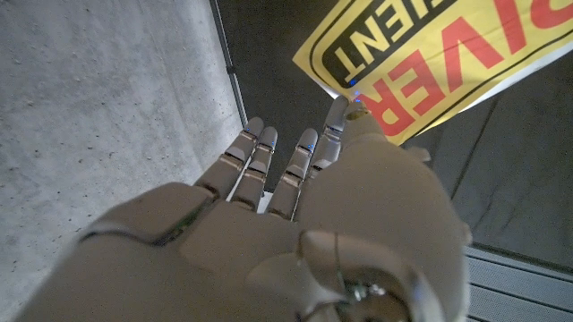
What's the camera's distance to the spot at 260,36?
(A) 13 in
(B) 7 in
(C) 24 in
(C)
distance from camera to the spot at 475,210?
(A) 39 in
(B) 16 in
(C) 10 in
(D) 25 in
(D)
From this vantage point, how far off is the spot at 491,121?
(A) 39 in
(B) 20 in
(B)
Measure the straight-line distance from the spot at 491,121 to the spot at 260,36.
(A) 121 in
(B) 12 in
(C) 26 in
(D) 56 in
(C)
